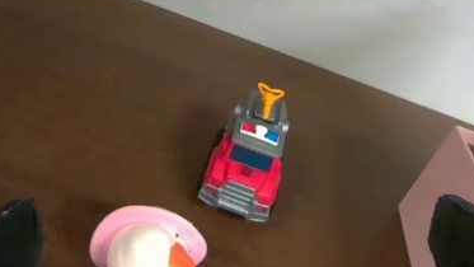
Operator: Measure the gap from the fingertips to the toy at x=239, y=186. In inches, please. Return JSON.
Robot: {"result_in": 8.6}
